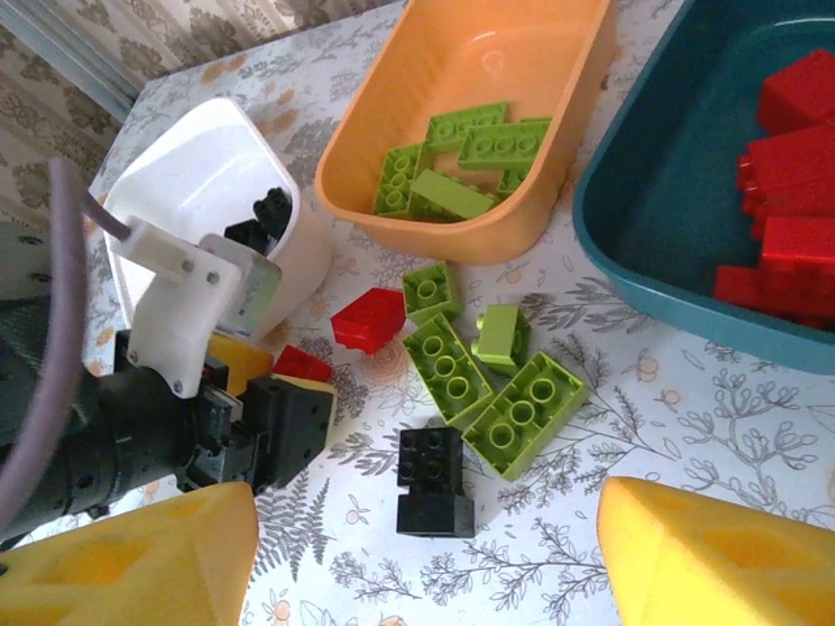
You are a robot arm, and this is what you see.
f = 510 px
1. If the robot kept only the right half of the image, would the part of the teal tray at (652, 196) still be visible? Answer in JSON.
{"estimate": "yes"}
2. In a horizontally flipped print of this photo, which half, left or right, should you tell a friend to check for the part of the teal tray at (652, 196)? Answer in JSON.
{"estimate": "left"}
